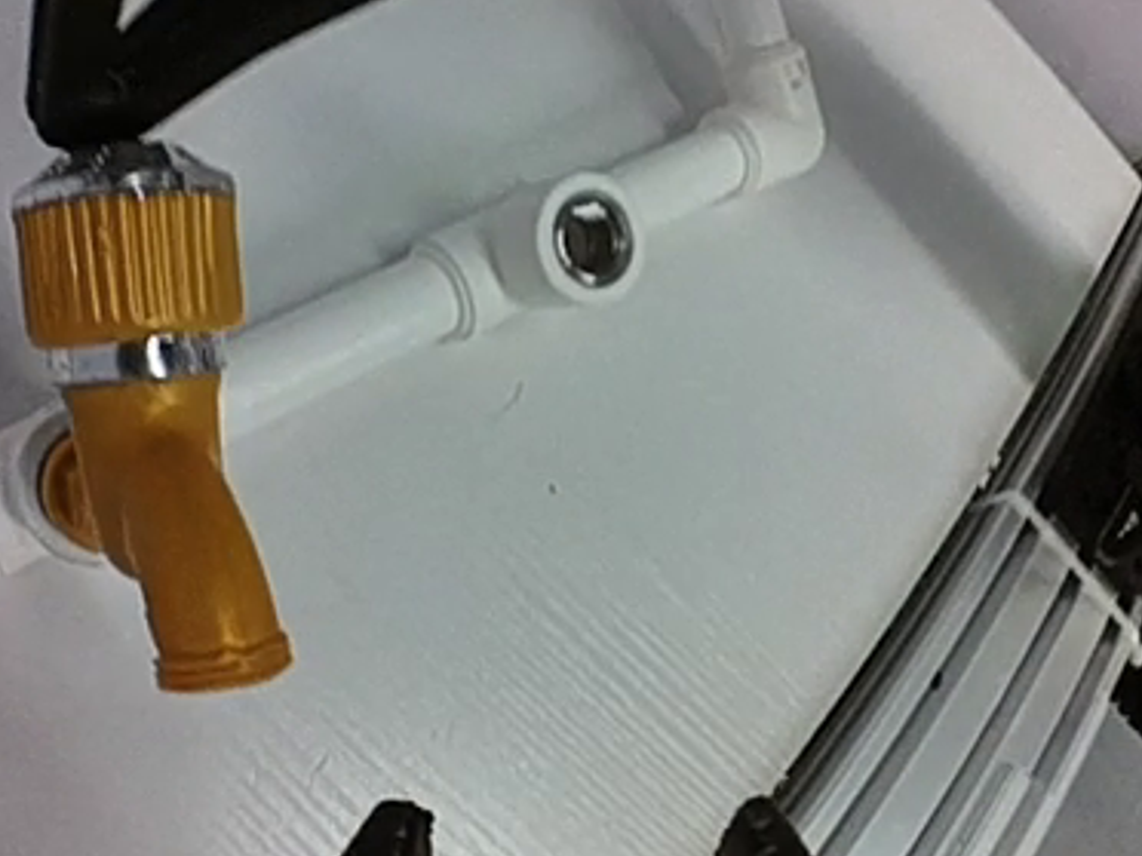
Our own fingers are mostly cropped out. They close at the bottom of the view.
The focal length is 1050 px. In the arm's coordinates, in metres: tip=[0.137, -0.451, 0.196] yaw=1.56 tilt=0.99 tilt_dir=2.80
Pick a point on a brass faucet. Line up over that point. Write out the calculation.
Brass faucet: pixel (127, 231)
Where the gripper would land: (276, 799)
Offset right in the image ≈ -0.055 m
Offset up in the image ≈ 0.079 m
Image right, in the arm's axes = (cos(yaw), sin(yaw)) = (cos(1.56), sin(1.56)) = (0.011, 1.000)
Image up, in the arm's axes = (-sin(yaw), cos(yaw)) = (-1.000, 0.011)
Move = offset right · image right + offset up · image up = -0.055 · (0.011, 1.000) + 0.079 · (-1.000, 0.011) = (-0.080, -0.054) m
Target = tip + move = (0.137, -0.451) + (-0.080, -0.054) = (0.057, -0.505) m
Length of the move = √((-0.080)² + (-0.054)²) = 0.097 m
Lined up to begin with (within 0.02 m)? 0.097 ≥ 0.02, so no
